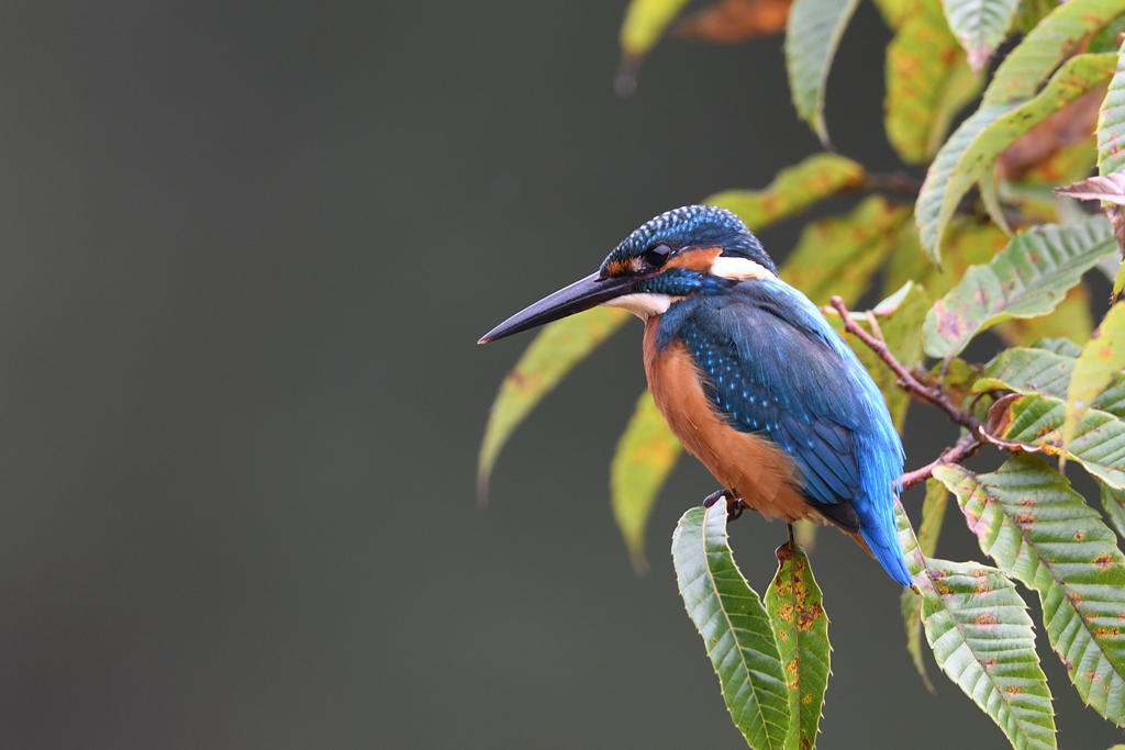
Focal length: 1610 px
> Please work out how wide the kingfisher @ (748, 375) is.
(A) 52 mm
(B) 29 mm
(A)
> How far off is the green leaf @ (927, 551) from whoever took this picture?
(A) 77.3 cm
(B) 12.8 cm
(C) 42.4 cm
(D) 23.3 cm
(C)
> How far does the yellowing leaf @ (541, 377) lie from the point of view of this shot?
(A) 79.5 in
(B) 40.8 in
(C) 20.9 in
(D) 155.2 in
(C)
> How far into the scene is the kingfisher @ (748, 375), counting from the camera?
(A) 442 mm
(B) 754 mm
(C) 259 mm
(A)
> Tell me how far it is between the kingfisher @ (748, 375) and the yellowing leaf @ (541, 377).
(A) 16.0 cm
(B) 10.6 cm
(B)
